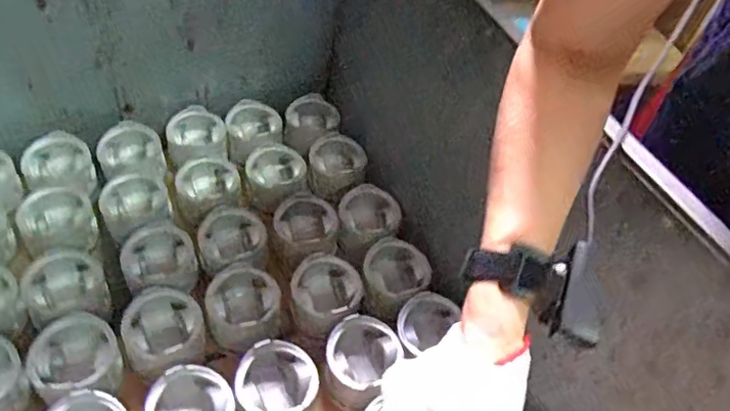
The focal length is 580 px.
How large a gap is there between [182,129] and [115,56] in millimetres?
160

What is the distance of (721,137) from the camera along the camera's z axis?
482mm

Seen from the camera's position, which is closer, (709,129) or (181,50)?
(709,129)

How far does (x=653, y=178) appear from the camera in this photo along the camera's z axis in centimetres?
50.8

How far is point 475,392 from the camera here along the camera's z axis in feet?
1.259

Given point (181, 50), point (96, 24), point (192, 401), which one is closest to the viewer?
point (192, 401)

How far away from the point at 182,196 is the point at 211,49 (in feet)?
0.894

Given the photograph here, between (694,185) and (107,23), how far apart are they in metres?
0.835

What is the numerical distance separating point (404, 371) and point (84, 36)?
2.515 feet

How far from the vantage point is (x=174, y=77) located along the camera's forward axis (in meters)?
1.020

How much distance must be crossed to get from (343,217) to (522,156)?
0.545 metres

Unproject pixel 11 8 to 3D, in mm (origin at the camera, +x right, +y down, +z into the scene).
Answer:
(-500, -278, 822)

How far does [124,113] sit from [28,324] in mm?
407

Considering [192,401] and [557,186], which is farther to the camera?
[192,401]

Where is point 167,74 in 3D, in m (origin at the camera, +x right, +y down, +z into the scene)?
(-0.345, -0.229, 1.013)

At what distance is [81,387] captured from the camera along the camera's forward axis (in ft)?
2.250

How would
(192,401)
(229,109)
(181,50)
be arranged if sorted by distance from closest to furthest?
1. (192,401)
2. (181,50)
3. (229,109)

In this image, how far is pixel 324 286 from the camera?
2.890ft

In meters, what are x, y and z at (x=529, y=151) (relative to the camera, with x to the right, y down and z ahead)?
(0.112, -0.037, 0.397)

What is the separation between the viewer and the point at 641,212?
51.7 cm

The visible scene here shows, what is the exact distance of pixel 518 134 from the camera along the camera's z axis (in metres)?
0.401

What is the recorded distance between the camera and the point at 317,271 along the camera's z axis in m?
0.860

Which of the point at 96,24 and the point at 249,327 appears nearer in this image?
the point at 249,327
